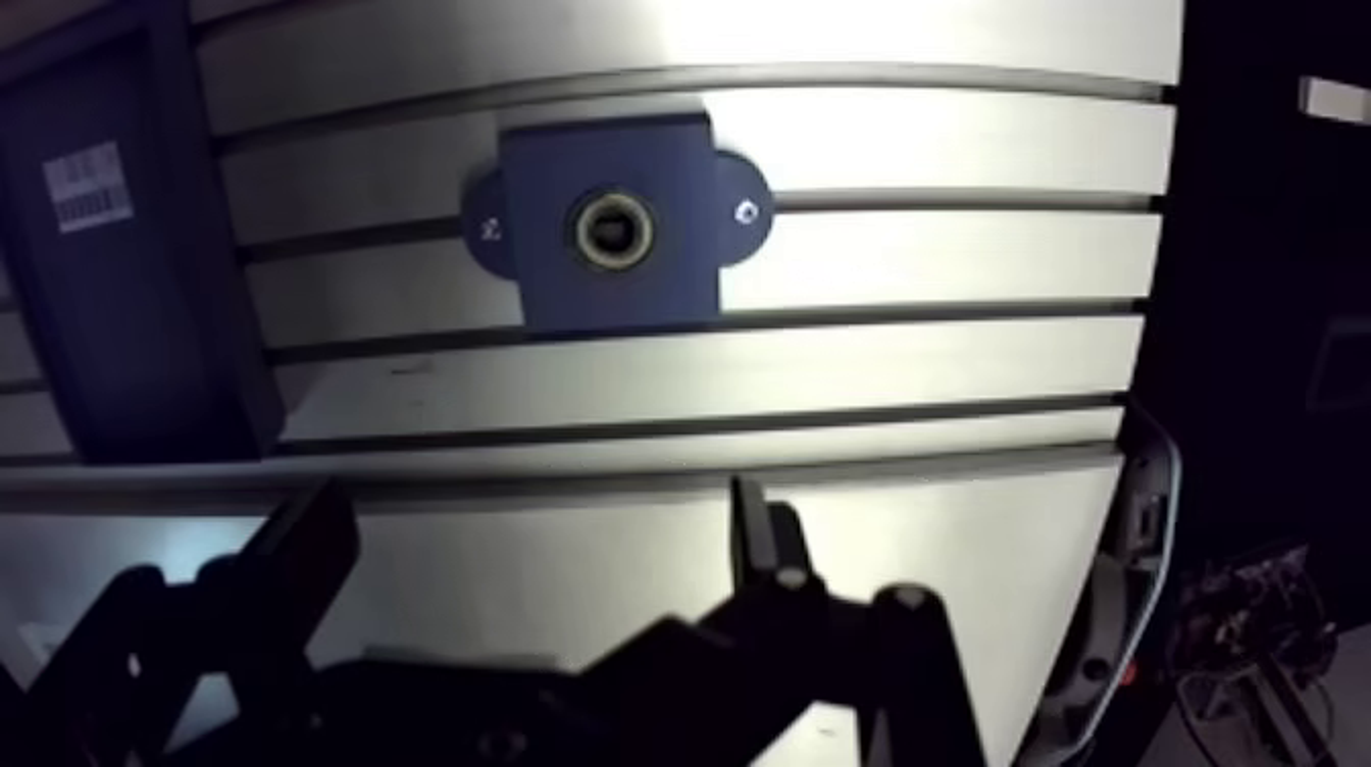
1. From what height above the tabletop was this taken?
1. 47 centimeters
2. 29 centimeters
2. 29 centimeters
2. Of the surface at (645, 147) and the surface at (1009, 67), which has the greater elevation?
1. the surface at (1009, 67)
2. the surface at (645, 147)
2. the surface at (645, 147)
